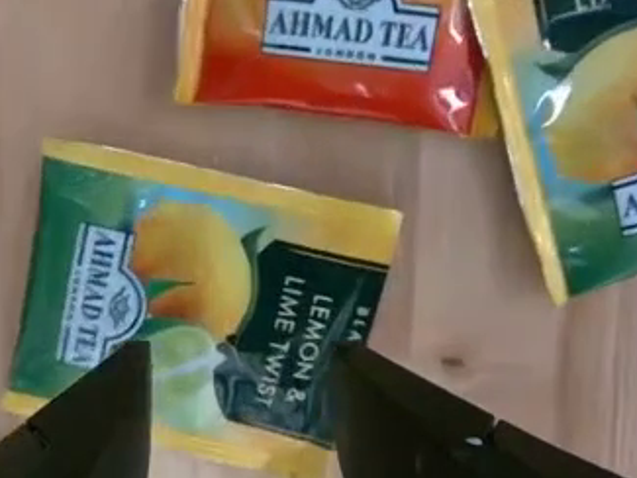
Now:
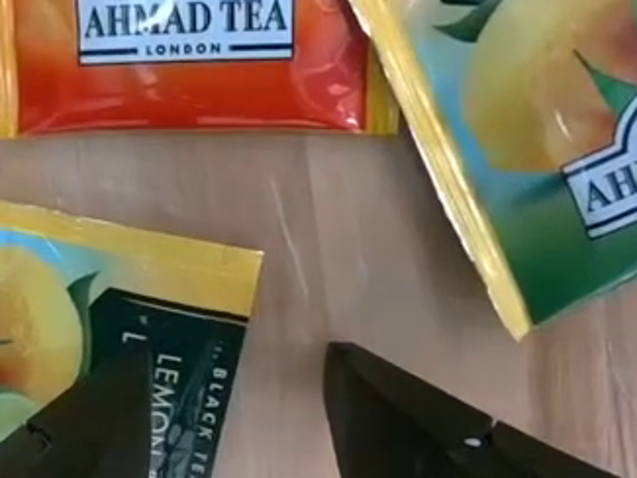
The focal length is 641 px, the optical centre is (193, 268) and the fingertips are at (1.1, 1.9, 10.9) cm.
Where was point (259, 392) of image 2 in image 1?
[386, 330]
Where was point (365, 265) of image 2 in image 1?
[447, 239]
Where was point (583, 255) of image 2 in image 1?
[615, 248]
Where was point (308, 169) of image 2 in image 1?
[419, 155]
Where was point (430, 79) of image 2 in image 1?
[526, 103]
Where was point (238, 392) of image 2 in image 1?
[377, 327]
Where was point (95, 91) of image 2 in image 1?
[269, 75]
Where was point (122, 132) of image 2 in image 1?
[285, 111]
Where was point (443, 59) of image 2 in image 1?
[538, 90]
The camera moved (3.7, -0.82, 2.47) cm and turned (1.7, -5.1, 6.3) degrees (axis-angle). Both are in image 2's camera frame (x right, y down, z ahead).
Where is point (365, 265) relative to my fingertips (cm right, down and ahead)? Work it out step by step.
Same point in image 1: (447, 239)
Lens distortion: small
Corrected for the turn = (447, 239) rotated by (-1.7, 5.1, -6.3) degrees = (511, 225)
Shift in x = 511 − 365 = 146 px
Pixels from centre = 511 − 193 = 318 px
Depth = (focal length × move right − pixels from centre × move ahead) ÷ shift = (641 × 3.7 − 318 × 2.47) ÷ 146 = (2371.7 − 785.46) ÷ 146 = 1586.24 ÷ 146 = 10.9 cm
Right of the camera = (x − centre x) × depth ÷ focal length = (365 − 193) × 10.9 ÷ 641 = 2.9 cm
Down from the camera = (y − centre y) × depth ÷ focal length = (265 − 268) × 10.9 ÷ 641 = -0.1 cm
From the fingertips = (right, down, depth) − fingertips = (2.9, -0.1, 10.9) − (1.1, 1.9, 10.9) = (1.8, -2.0, 0.0) cm
Between the fingers? no
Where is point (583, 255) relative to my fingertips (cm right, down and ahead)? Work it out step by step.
Same point in image 1: (615, 248)
Lens distortion: small
Corrected for the turn = (615, 248) rotated by (-1.7, 5.1, -6.3) degrees = (697, 214)
Shift in x = 697 − 583 = 114 px
Pixels from centre = 697 − 193 = 504 px
Depth = (focal length × move right − pixels from centre × move ahead) ÷ shift = (641 × 3.7 − 504 × 2.47) ÷ 114 = (2371.7 − 1244.88) ÷ 114 = 1126.82 ÷ 114 = 9.9 cm
Right of the camera = (x − centre x) × depth ÷ focal length = (583 − 193) × 9.9 ÷ 641 = 6.0 cm
Down from the camera = (y − centre y) × depth ÷ focal length = (255 − 268) × 9.9 ÷ 641 = -0.2 cm
From the fingertips = (right, down, depth) − fingertips = (6.0, -0.2, 9.9) − (1.1, 1.9, 10.9) = (4.9, -2.1, -1.0) cm
Between the fingers? no
